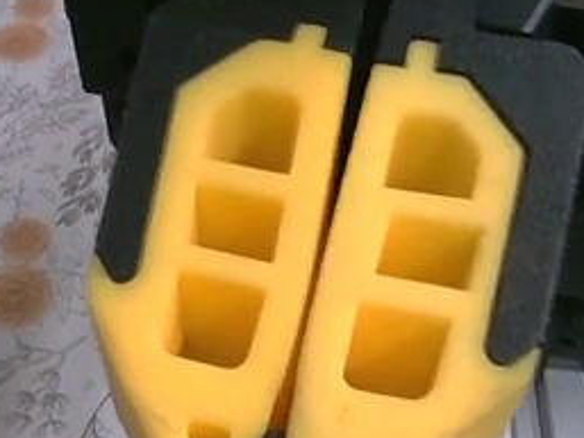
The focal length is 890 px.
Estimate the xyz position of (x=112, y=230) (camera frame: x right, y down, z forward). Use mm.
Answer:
(-21, 1, 104)

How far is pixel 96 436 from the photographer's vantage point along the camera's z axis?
1.319ft

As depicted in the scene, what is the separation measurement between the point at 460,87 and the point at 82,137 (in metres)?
0.456

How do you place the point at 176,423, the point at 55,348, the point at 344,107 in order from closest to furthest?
1. the point at 176,423
2. the point at 344,107
3. the point at 55,348

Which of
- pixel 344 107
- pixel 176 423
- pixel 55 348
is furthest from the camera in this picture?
pixel 55 348

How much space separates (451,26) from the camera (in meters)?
0.112

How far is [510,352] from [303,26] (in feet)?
0.156

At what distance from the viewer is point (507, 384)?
9.7cm

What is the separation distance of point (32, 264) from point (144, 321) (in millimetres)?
390

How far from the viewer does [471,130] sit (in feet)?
0.350

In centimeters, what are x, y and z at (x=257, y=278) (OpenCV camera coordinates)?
(-0.4, 0.7, 10.0)

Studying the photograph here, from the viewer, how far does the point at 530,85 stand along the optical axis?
109mm

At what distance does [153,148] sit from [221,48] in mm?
16

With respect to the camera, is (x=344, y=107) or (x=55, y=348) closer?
(x=344, y=107)

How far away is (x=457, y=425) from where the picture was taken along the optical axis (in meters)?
0.095

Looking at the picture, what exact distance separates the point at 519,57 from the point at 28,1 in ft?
1.889

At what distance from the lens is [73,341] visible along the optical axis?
17.22 inches

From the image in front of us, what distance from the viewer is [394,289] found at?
0.100 meters

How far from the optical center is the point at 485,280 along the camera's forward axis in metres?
0.100

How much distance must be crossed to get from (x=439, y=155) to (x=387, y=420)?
0.112ft

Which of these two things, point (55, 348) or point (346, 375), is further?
point (55, 348)

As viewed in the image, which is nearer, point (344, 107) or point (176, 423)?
point (176, 423)

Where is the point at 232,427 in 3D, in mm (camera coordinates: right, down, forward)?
(-6, 23, 95)
